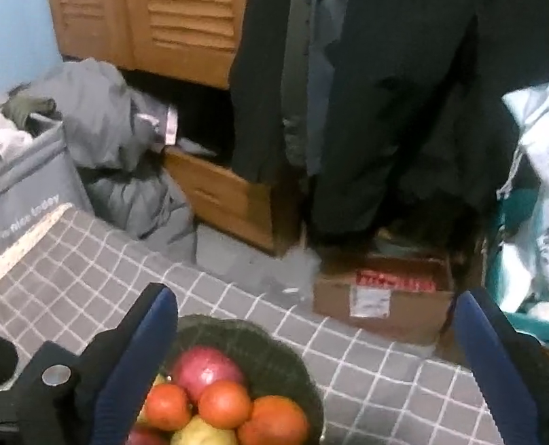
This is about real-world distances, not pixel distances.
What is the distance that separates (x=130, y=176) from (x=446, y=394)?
0.822m

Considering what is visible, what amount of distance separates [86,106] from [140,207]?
27.0 cm

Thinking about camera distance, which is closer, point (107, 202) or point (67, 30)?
point (107, 202)

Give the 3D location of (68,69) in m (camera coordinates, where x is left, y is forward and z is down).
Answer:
(0.481, 0.836, -0.336)

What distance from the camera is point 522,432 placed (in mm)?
68

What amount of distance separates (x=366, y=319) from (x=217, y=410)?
20.57 inches

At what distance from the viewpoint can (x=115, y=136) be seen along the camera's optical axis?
0.828 m

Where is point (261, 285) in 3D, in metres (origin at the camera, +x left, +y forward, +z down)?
(0.031, 0.996, 0.150)

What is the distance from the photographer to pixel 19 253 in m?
0.552

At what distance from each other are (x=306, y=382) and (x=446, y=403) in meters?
0.145

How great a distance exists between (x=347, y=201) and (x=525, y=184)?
12.50 inches

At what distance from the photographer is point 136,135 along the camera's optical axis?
34.29 inches

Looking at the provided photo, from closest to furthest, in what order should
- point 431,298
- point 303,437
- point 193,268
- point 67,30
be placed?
point 303,437, point 193,268, point 431,298, point 67,30

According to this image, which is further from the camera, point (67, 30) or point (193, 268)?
point (67, 30)

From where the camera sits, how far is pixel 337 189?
0.605 metres

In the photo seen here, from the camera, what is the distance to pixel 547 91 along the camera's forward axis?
41.1 cm

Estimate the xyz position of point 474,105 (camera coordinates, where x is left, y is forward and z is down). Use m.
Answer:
(-0.280, 0.525, -0.162)

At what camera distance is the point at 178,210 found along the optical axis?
3.421ft

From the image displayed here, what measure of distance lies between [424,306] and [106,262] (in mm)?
564

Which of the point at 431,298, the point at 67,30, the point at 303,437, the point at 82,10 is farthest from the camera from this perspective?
the point at 67,30

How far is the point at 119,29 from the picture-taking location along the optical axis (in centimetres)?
85.7

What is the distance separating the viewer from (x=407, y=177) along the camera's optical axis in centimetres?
67.1
